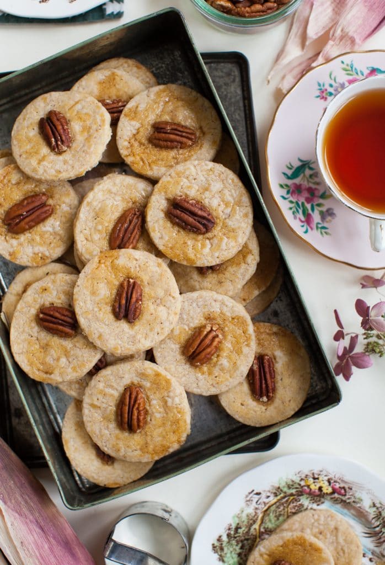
> Let's figure out how wide the pecan half seen at column 262, row 378 is. I need it in mm. Answer in JSON.
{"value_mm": 17}
> What would you say the width of the small purple flower seen at column 350, row 358 is (mm)? Answer in JSON.
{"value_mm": 28}
> How much length does the round cookie seen at column 45, row 344 have (mm)? Answer in JSON.
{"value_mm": 62}
> Let me know the length of the pecan half seen at column 262, row 378. I need it in mm. Answer in JSON.
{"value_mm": 29}
> Determine the physical width of the golden glazed cookie top seen at column 171, row 112. I need it in mm. Answer in JSON.
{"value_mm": 63}
> Let me know the depth of the golden glazed cookie top seen at column 171, row 112. I need it in mm. Answer in JSON.
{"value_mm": 506}
